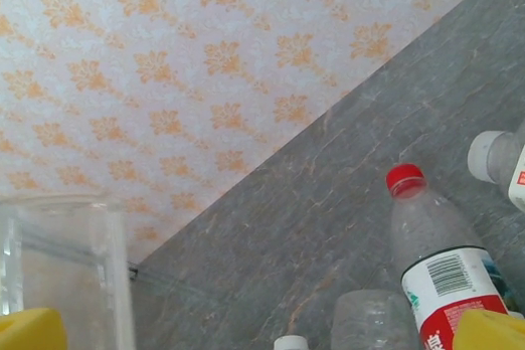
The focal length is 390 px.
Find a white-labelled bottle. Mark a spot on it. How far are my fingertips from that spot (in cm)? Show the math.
Where the fingertips would meet: pixel (260, 327), depth: about 9.3 cm
White-labelled bottle: pixel (446, 266), depth: about 26.5 cm
Forward = object depth - fingertip depth = 26.5 - 9.3 = 17.2 cm
Right of the fingertips: about 12.7 cm
Down from the fingertips: about 2.3 cm
Distance = sqrt(forward^2 + right^2 + down^2) = sqrt(17.2^2 + 12.7^2 + 2.3^2) = 21.5 cm
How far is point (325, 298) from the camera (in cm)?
41.1
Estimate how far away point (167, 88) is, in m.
0.547
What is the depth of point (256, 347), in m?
0.459
